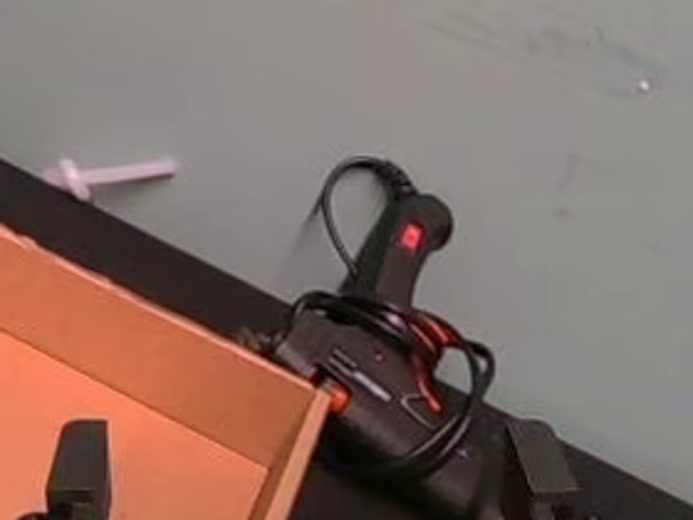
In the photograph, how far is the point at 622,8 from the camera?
0.359 m

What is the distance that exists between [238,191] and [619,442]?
0.197 metres

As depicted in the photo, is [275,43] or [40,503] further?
[275,43]

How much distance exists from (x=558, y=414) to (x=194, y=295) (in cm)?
16.6

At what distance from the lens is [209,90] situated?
0.417 meters

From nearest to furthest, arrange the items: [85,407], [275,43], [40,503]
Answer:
[40,503]
[85,407]
[275,43]

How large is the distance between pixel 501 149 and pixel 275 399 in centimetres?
13.7

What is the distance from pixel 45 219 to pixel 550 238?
0.714 feet

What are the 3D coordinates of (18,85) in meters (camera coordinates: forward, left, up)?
(0.441, 0.154, 0.082)

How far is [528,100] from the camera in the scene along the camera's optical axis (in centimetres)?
38.2

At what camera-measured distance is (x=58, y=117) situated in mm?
443

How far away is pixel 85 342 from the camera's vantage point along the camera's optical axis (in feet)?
1.144

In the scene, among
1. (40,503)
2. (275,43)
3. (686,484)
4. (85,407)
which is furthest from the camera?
(686,484)

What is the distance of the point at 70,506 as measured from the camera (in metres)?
0.162

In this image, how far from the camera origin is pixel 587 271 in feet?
1.333

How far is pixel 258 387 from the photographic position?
1.116ft

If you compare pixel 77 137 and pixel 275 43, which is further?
pixel 77 137

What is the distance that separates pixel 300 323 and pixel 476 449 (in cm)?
7.7

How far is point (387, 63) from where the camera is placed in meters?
0.391

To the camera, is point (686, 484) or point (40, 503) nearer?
point (40, 503)

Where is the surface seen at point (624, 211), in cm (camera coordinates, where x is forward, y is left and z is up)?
(39.2, -10.9, 2.0)

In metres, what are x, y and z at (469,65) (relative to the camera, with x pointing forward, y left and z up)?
(0.383, -0.048, 0.077)

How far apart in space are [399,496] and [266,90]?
17.2cm
